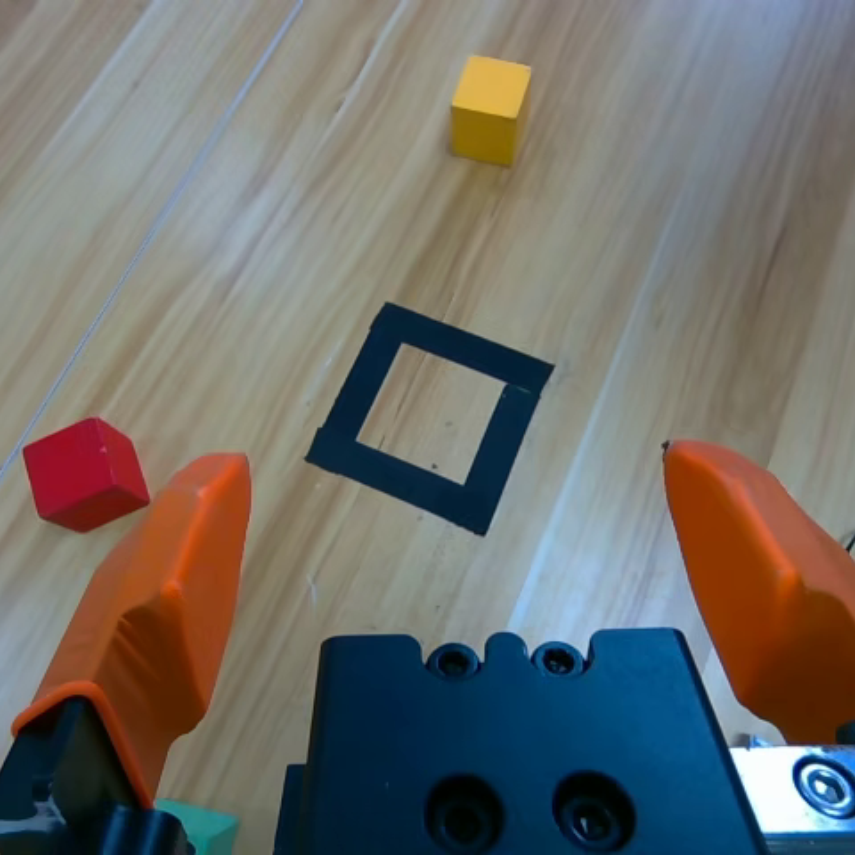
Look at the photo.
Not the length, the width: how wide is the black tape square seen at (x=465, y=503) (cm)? about 10 centimeters
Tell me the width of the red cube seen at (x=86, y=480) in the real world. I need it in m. about 0.05 meters
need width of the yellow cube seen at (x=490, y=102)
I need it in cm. about 4 centimeters
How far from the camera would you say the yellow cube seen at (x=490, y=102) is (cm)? about 39 centimeters
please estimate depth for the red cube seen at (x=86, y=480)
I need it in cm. about 34 centimeters
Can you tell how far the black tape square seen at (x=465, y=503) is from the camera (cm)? about 36 centimeters
